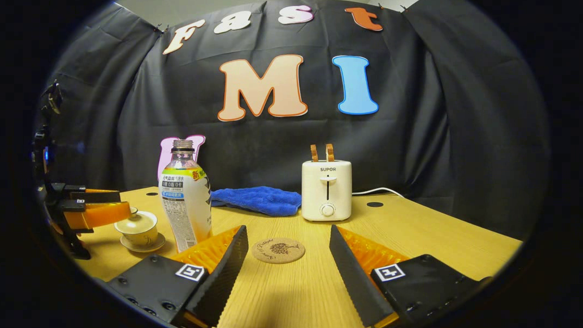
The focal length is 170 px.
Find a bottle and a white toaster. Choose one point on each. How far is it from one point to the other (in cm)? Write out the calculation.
Bottle: pixel (185, 183), depth ≈ 17.3 cm
White toaster: pixel (327, 175), depth ≈ 43.4 cm
Offset in the image plane ≈ 21.5 cm
Depth offset = 43.4 - 17.3 = 26.1 cm
Total distance = sqrt(offset in the image plane^2 + depth offset^2) = sqrt(21.5^2 + 26.1^2) = 33.8 cm
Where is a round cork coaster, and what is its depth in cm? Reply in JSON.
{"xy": [276, 250], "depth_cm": 29.2}
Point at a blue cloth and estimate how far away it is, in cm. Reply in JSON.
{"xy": [269, 201], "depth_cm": 52.9}
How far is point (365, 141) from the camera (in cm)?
68.9
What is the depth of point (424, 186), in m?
0.666
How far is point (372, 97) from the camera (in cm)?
68.1
